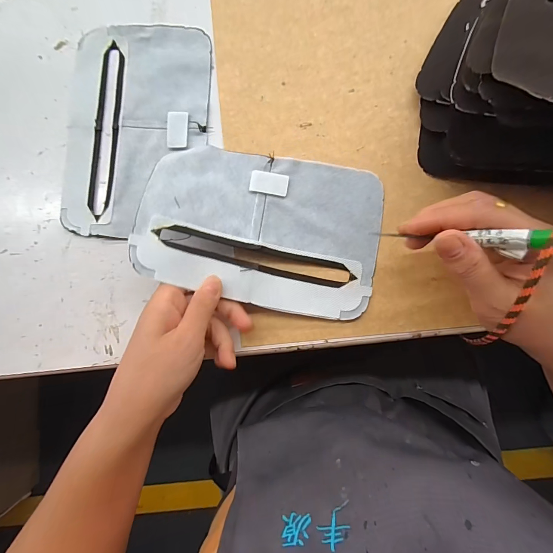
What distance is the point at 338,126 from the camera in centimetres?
27.2

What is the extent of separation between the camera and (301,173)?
270mm

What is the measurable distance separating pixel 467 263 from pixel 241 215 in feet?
0.56

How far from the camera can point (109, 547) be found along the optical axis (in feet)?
0.73

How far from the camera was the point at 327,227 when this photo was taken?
0.27 metres

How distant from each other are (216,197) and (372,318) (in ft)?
0.55

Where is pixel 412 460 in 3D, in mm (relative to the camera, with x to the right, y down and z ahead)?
(90, 122, 204)

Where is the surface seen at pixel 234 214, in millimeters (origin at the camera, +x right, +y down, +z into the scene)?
(-36, -52, 260)

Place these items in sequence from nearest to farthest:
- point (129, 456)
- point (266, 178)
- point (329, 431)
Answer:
point (129, 456) < point (329, 431) < point (266, 178)

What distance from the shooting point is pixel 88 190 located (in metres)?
0.28

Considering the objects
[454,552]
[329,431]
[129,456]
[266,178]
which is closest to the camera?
[454,552]

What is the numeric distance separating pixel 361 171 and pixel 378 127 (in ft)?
0.14

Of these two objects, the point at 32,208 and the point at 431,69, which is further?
the point at 32,208

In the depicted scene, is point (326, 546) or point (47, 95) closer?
point (326, 546)

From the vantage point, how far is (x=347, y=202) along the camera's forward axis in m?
0.27

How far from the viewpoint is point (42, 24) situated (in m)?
0.29

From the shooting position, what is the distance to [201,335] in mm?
215

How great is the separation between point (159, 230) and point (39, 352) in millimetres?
166

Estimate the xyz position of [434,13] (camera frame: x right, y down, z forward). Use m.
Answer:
(0.136, -0.227, 0.264)

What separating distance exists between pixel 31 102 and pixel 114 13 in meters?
0.11

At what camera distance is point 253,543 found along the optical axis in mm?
173

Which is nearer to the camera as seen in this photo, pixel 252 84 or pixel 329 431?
pixel 329 431

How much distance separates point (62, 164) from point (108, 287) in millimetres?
123
